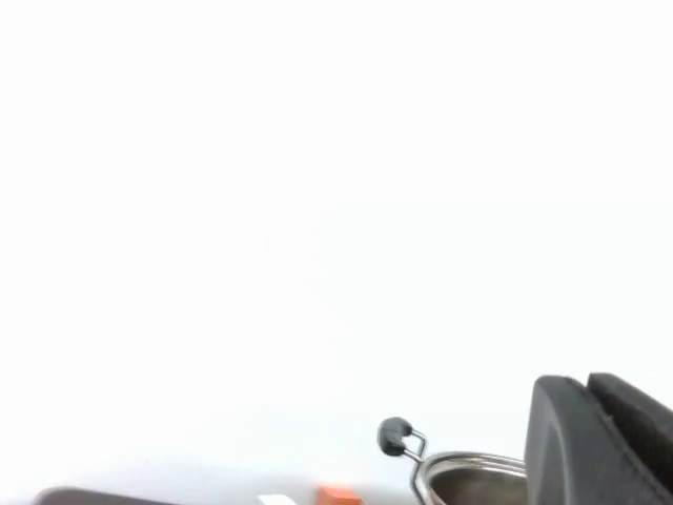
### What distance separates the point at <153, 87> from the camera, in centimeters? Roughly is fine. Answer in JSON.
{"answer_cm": 58}

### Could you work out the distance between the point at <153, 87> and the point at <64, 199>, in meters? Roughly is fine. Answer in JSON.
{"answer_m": 0.13}

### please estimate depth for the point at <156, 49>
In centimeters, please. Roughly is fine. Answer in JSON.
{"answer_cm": 58}

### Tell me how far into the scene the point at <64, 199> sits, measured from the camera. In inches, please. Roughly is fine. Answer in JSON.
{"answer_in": 23}

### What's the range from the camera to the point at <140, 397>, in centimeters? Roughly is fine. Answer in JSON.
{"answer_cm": 61}

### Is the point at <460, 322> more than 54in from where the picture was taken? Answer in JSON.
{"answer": false}

